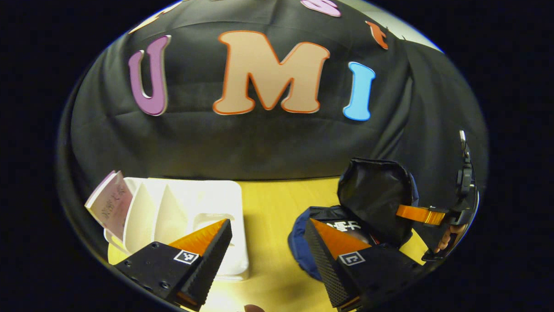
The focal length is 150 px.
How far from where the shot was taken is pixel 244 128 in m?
0.43

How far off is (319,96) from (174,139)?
0.50 metres

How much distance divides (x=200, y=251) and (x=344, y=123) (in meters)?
0.57

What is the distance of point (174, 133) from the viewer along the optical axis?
0.38 m

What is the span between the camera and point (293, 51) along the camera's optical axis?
1.032ft

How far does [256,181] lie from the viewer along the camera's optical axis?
564 mm

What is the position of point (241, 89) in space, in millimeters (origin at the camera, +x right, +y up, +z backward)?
(-93, 203, -347)

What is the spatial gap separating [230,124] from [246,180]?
0.26m

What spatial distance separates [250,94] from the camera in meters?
0.36

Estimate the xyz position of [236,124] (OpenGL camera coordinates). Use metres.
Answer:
(-0.118, 0.106, -0.414)

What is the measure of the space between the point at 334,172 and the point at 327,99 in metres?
0.37

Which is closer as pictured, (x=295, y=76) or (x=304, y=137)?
(x=295, y=76)

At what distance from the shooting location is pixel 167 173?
1.543 ft

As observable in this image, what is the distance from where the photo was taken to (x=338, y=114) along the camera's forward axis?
1.556 ft

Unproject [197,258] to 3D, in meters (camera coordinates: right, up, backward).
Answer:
(-0.047, -0.069, -0.057)

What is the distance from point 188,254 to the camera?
57 mm

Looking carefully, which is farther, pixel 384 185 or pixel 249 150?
pixel 249 150

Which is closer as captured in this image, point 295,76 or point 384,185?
point 384,185

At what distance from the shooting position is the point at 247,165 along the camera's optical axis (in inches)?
20.47

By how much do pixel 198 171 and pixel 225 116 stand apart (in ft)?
0.90

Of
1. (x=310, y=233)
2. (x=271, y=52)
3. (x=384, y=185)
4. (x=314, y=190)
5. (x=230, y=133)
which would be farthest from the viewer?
(x=314, y=190)

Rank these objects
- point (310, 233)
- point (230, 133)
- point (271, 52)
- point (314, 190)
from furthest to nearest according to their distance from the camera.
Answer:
point (314, 190)
point (230, 133)
point (271, 52)
point (310, 233)

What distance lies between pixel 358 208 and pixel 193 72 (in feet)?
1.95
